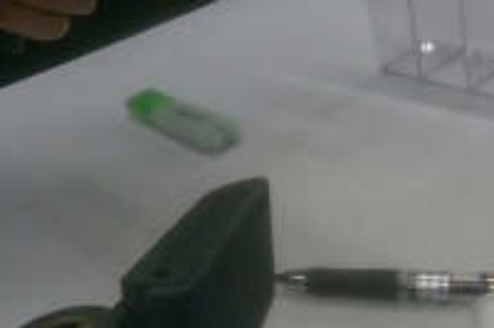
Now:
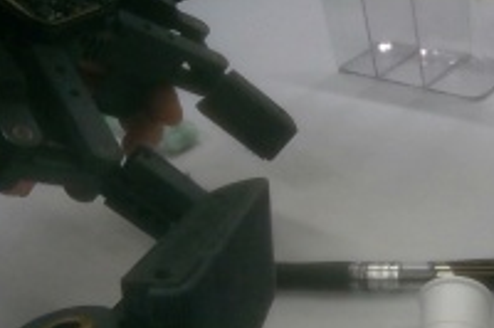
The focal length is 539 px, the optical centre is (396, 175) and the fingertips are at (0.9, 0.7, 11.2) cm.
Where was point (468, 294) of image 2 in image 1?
out of view
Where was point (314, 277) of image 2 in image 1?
[359, 285]
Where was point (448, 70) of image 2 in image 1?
out of view
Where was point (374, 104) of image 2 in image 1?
[417, 106]
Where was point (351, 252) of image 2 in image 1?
[397, 260]
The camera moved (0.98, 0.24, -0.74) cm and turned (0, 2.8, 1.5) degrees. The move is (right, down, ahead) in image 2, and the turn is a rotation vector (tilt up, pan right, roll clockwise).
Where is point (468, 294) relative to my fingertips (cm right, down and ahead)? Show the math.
In image 1: out of view, so can't triangulate
Estimated depth ≈ 18.0 cm
Right of the camera = (x − centre x) × depth ÷ focal length = (468 − 396) × 18.0 ÷ 539 = 2.4 cm
Down from the camera = (y − centre y) × depth ÷ focal length = (294 − 175) × 18.0 ÷ 539 = 4.0 cm
From the fingertips = (right, down, depth) − fingertips = (2.4, 4.0, 18.0) − (0.9, 0.7, 11.2) = (1.5, 3.3, 6.8) cm
Is that point where the fingertips would close? no
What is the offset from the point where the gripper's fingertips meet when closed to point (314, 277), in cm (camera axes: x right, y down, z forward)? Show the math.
In image 1: (359, 285)
Lens distortion: small
Without the rotation = (359, 285) rotated by (0, -2.8, -1.5) degrees = (335, 287)
Parallax in x = 335 − 314 = 21 px
Pixels from centre = 335 − 396 = -61 px
Depth = (focal length × move right − pixels from centre × move ahead) ÷ parallax = (539 × 0.98 − (-61) × (-0.74)) ÷ 21 = (528.22 − 45.14) ÷ 21 = 483.08 ÷ 21 = 23.0 cm
Right of the camera = (x − centre x) × depth ÷ focal length = (314 − 396) × 23.0 ÷ 539 = -3.5 cm
Down from the camera = (y − centre y) × depth ÷ focal length = (277 − 175) × 23.0 ÷ 539 = 4.4 cm
From the fingertips = (right, down, depth) − fingertips = (-3.5, 4.4, 23.0) − (0.9, 0.7, 11.2) = (-4.4, 3.7, 11.8) cm
Is that point where the fingertips would close? no
